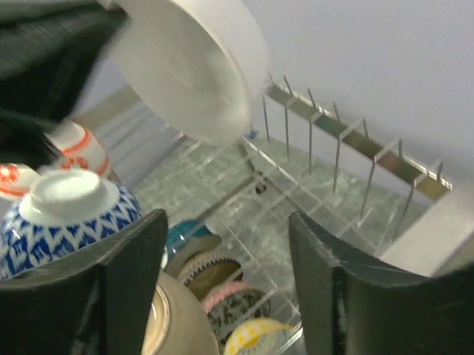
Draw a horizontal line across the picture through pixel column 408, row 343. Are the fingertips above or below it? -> above
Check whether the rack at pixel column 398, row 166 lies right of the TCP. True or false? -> true
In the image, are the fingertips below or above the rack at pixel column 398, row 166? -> below
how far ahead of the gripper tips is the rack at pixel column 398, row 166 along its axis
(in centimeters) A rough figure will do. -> around 7 centimetres
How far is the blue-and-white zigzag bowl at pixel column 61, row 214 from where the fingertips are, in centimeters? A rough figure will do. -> around 14 centimetres
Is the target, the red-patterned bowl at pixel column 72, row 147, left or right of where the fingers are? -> left
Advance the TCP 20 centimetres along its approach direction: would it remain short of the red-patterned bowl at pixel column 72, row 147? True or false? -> false
